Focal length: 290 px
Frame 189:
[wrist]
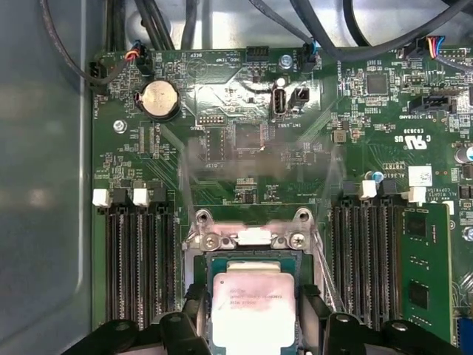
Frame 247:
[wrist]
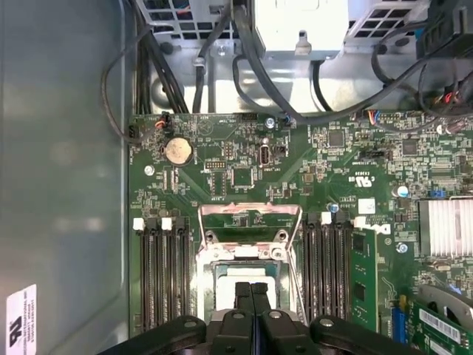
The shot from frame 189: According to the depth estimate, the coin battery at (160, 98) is 16.0 cm from the camera.
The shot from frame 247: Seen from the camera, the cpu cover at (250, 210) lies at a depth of 22.6 cm.
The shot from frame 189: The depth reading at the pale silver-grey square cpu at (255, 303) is 15.1 cm.
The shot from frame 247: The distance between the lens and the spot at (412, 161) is 22.8 cm.
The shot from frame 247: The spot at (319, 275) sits 22.2 cm from the camera.
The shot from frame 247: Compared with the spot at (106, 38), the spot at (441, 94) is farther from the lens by 3.4 cm.
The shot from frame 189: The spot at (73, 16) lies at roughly 15.3 cm from the camera.
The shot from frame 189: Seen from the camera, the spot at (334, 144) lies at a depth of 16.4 cm.
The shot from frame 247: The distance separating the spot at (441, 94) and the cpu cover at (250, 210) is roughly 17.6 cm.
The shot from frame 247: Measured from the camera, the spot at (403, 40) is 24.1 cm away.
